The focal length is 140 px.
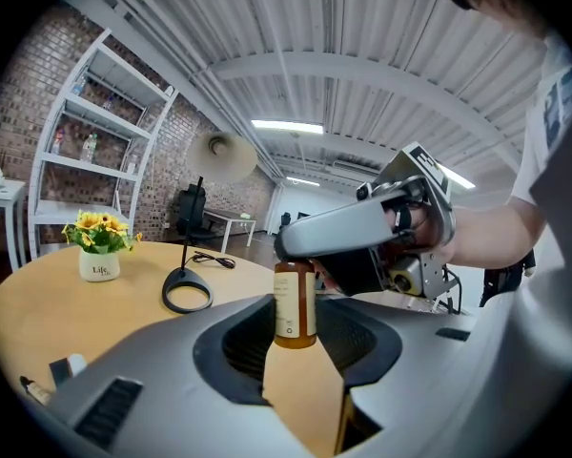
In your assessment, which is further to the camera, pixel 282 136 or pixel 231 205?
pixel 231 205

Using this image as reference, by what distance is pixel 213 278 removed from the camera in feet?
1.65

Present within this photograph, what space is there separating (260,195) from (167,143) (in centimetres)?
386.6

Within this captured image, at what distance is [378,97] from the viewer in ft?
4.52

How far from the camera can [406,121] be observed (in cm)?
155.8

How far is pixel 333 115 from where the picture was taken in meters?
2.10

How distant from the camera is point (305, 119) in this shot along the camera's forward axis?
7.940 feet

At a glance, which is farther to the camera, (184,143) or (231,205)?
(231,205)

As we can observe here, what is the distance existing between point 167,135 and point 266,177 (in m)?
4.06

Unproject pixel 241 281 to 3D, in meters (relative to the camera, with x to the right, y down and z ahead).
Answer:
(-0.174, 0.209, 0.543)

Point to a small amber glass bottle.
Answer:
[295,300]

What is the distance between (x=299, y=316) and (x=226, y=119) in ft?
11.56

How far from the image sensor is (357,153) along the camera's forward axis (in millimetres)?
2524

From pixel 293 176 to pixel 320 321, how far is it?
17.768 ft

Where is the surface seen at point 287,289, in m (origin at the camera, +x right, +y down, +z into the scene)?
(0.001, 0.046, 0.104)

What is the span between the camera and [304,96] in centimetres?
183.1

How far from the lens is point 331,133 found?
2.62 m

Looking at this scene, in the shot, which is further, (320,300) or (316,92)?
(316,92)
